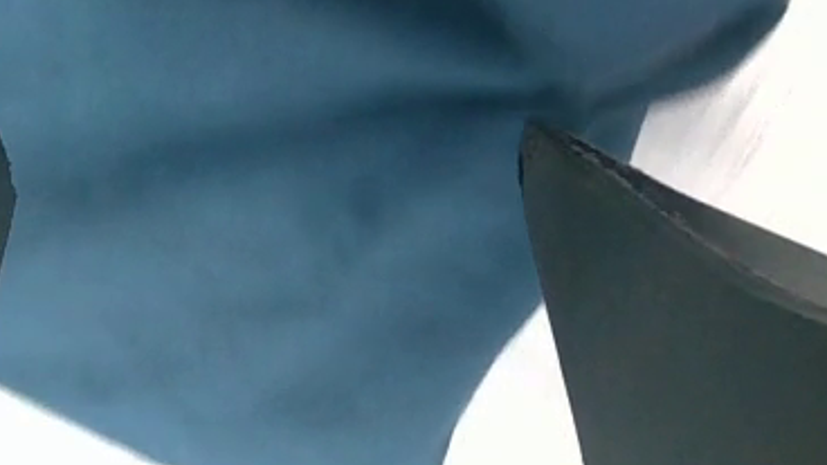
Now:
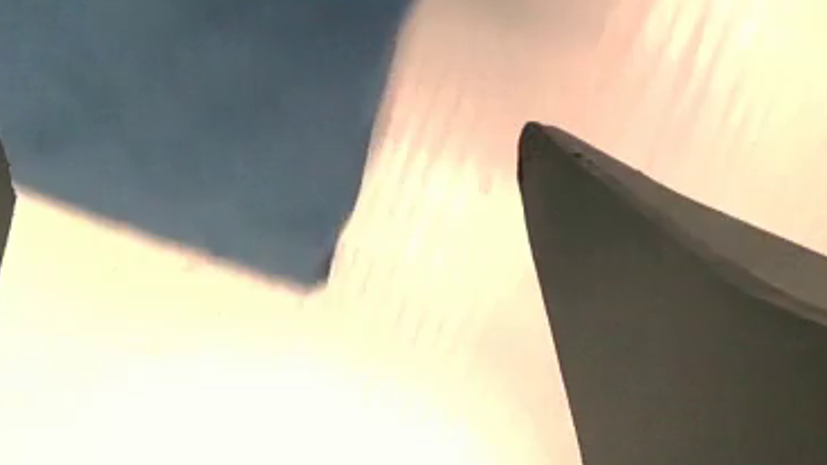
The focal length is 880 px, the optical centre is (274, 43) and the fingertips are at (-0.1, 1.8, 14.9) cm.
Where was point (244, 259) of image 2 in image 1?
out of view
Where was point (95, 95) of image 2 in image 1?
[148, 355]
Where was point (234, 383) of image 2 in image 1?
out of view
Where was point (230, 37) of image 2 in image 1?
[300, 322]
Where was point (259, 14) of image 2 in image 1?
[333, 306]
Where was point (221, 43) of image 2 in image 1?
[290, 327]
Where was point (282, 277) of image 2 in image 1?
out of view
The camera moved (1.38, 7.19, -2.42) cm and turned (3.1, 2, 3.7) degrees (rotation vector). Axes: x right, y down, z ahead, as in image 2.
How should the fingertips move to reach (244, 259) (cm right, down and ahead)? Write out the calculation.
Match in image 1: out of view, so can't triangulate
Depth ~ 23.8 cm
Right of the camera = (x - centre x) * depth / focal length = (244 - 274) * 23.8 / 880 = -0.8 cm
Down from the camera = (y - centre y) * depth / focal length = (259 - 43) * 23.8 / 880 = 5.8 cm
Offset = (right, down, depth) - fingertips = (-0.8, 5.8, 23.8) - (-0.1, 1.8, 14.9) = (-0.7, 4.0, 8.9) cm
Between the fingers? no
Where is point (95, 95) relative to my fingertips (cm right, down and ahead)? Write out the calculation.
Match in image 1: (148, 355)
Lens distortion: small
With the camera's turn undone = (148, 355) rotated by (-3.1, -2, -3.7) degrees = (136, 420)
Parallax in y = 420 - 95 = 325 px
Pixels from centre = 420 - 43 = 377 px
Depth = (focal length * move down - pixels from centre * move ahead) / parallax = (880 * 7.19 - 377 * (-2.42)) / 325 = (6327.2 - (-912.34)) / 325 = 7239.54 / 325 = 22.3 cm
Right of the camera = (x - centre x) * depth / focal length = (95 - 274) * 22.3 / 880 = -4.5 cm
Down from the camera = (y - centre y) * depth / focal length = (95 - 43) * 22.3 / 880 = 1.3 cm
Offset = (right, down, depth) - fingertips = (-4.5, 1.3, 22.3) - (-0.1, 1.8, 14.9) = (-4.4, -0.5, 7.4) cm
Between the fingers? no
